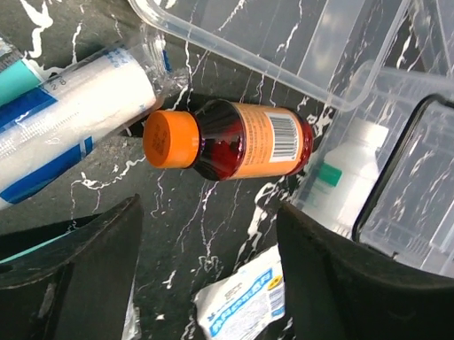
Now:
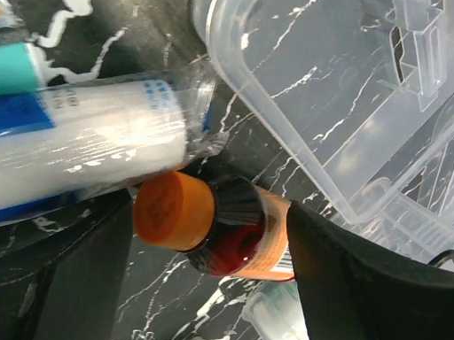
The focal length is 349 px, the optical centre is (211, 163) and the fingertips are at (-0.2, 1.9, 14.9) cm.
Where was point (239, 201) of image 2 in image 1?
[220, 118]
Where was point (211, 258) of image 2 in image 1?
[212, 165]
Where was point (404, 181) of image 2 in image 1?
[383, 56]
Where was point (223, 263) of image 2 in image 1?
[223, 166]
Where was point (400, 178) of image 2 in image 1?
[378, 55]
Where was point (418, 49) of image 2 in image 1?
out of view
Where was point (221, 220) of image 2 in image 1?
[208, 137]
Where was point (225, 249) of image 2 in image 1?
[220, 155]
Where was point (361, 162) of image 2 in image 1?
[337, 54]
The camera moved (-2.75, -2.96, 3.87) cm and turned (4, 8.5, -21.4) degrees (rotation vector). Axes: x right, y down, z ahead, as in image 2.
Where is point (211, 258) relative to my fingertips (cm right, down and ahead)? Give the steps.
Match in image 1: (212, 165)
Lens distortion: small
Without the rotation = (212, 165) rotated by (-4, -8.5, 21.4) degrees = (156, 180)
Disparity in y = 180 - 258 = -78 px
Pixels from centre = 180 - 163 = 17 px
Depth = (focal length * move down - pixels from centre * move ahead) / disparity = (349 * (-2.96) - 17 * 3.87) / (-78) = (-1033.04 - 65.79) / (-78) = -1098.83 / (-78) = 14.1 cm
Right of the camera = (x - centre x) * depth / focal length = (211 - 211) * 14.1 / 349 = 0.0 cm
Down from the camera = (y - centre y) * depth / focal length = (258 - 163) * 14.1 / 349 = 3.8 cm
From the fingertips = (right, down, depth) - fingertips = (0.0, 3.8, 14.1) - (-0.2, 1.9, 14.9) = (0.2, 1.9, -0.8) cm
Between the fingers? yes
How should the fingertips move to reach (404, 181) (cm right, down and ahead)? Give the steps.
Match in image 1: (383, 56)
Lens distortion: small
Without the rotation = (383, 56) rotated by (-4, -8.5, 21.4) degrees = (342, 143)
Disparity in x = 342 - 404 = -62 px
Pixels from centre = 342 - 211 = 131 px
Depth = (focal length * move right - pixels from centre * move ahead) / disparity = (349 * (-2.75) - 131 * 3.87) / (-62) = (-959.75 - 506.97) / (-62) = -1466.72 / (-62) = 23.7 cm
Right of the camera = (x - centre x) * depth / focal length = (404 - 211) * 23.7 / 349 = 13.1 cm
Down from the camera = (y - centre y) * depth / focal length = (181 - 163) * 23.7 / 349 = 1.2 cm
From the fingertips = (right, down, depth) - fingertips = (13.1, 1.2, 23.7) - (-0.2, 1.9, 14.9) = (13.3, -0.7, 8.8) cm
Between the fingers? no
